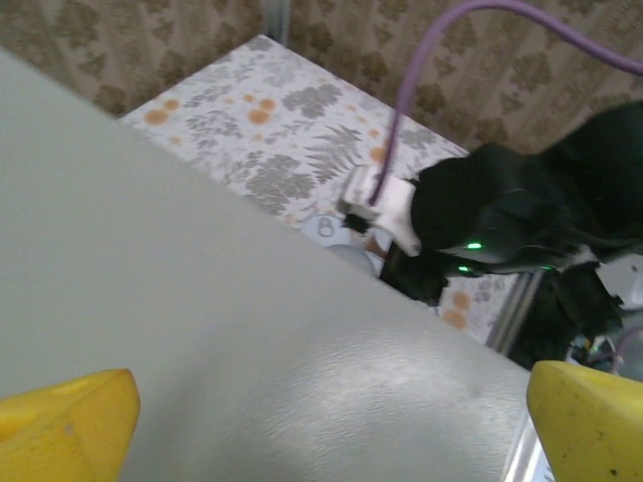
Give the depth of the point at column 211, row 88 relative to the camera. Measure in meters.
0.757
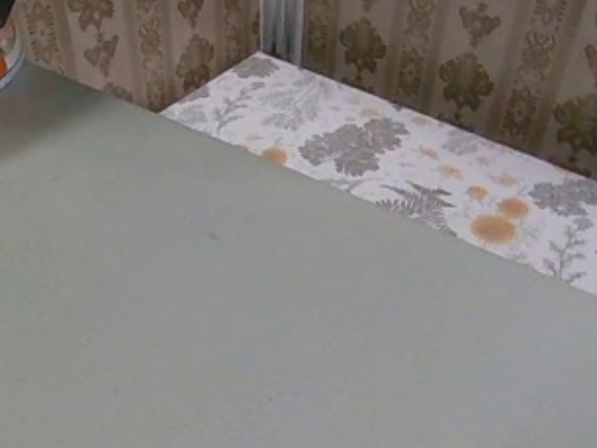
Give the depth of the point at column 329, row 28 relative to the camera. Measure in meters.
1.013
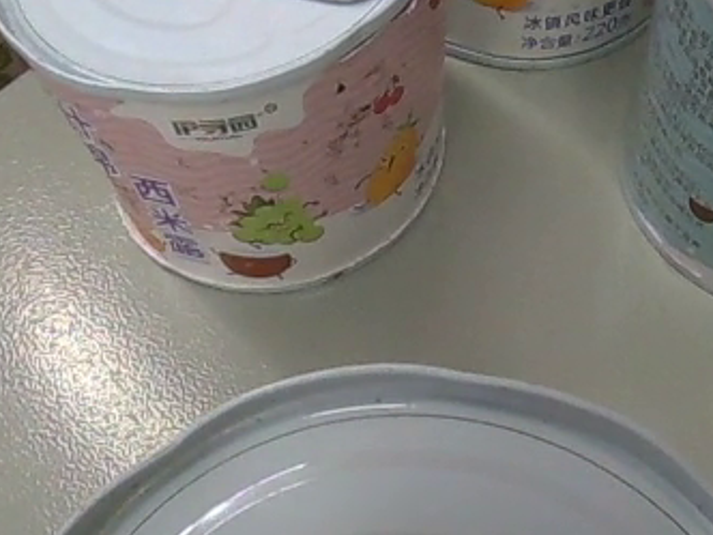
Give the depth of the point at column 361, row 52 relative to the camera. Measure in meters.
0.127
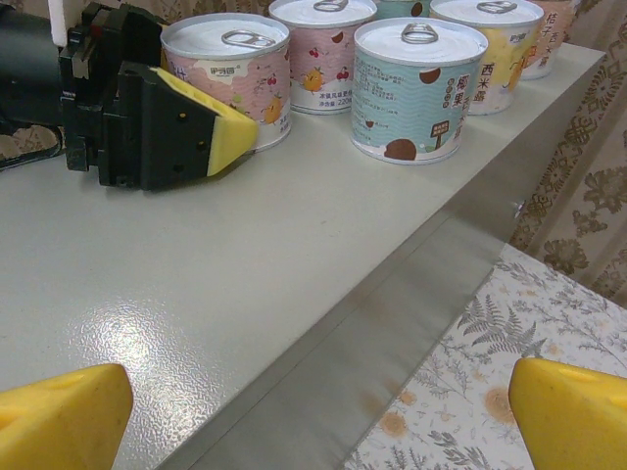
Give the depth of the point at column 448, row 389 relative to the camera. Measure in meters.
0.488
